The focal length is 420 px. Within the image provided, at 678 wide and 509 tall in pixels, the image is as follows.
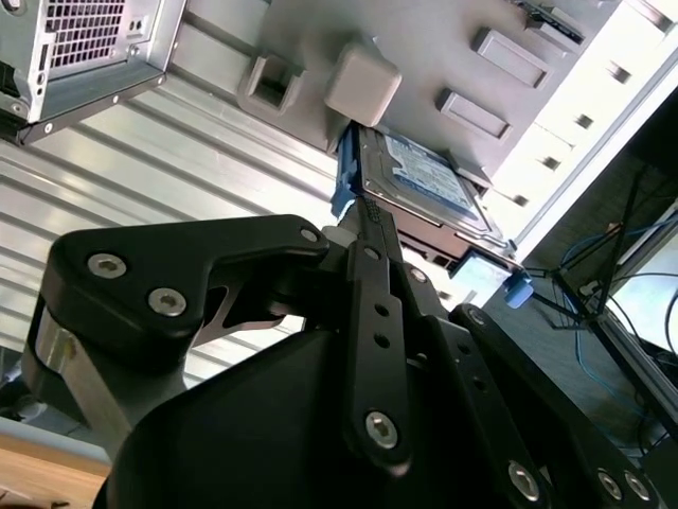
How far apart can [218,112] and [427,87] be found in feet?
0.546

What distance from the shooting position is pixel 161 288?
7.5cm

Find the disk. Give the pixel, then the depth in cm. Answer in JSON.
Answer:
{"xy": [418, 176], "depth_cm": 26.2}

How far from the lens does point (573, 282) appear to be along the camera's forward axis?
1.342m

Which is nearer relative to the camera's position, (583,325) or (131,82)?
(131,82)

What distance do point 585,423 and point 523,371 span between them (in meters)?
0.016

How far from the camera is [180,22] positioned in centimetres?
30.2

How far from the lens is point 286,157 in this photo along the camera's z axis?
0.357m

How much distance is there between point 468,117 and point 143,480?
0.326 metres

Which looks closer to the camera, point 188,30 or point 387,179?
point 387,179

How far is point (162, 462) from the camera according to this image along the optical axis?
5.3 centimetres

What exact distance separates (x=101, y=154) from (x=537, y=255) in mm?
1305

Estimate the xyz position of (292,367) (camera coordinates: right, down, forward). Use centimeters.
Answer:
(-0.8, 2.1, 7.7)

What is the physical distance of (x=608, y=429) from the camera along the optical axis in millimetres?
1796

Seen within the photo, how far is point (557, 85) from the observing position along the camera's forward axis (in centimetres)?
31.6

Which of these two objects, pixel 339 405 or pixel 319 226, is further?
pixel 319 226

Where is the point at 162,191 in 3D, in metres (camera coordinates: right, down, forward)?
(-0.157, -0.054, 0.374)

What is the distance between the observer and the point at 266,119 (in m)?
0.335
